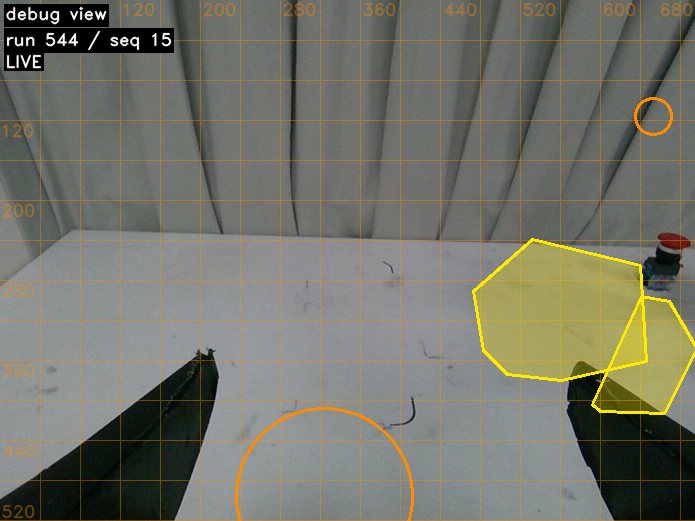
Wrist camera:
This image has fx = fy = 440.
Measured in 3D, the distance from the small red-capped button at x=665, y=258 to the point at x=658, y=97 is 0.216m.
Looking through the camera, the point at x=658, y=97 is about 0.565m away.
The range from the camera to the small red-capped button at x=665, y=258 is 0.589m.
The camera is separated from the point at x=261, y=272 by 0.610m.
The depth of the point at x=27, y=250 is 0.618m.
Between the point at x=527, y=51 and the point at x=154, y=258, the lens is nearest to the point at x=527, y=51.
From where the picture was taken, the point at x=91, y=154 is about 0.621m away.
